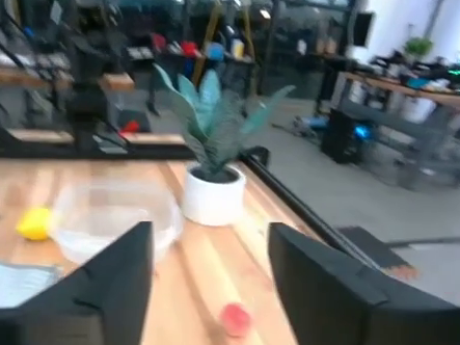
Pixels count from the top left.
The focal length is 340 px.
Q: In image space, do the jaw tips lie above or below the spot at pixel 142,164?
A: The jaw tips appear below the spot at pixel 142,164 in the picture.
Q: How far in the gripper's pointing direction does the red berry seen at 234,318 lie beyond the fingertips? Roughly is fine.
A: Close to 0.17m.
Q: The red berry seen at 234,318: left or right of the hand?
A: The answer is right.
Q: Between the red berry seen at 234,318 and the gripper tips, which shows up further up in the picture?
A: In the picture, the gripper tips appear further up.
